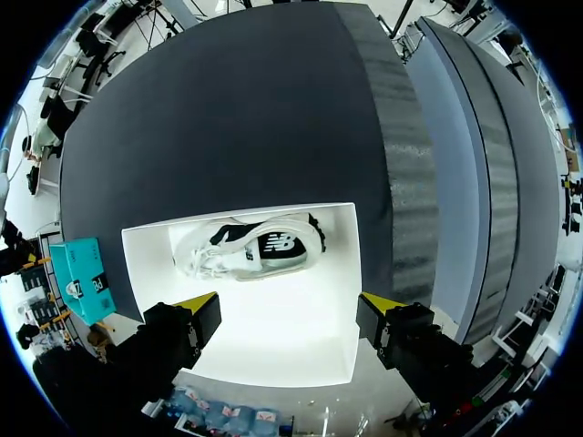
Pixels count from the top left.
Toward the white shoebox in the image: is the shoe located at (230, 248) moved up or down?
down
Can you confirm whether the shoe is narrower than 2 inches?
no
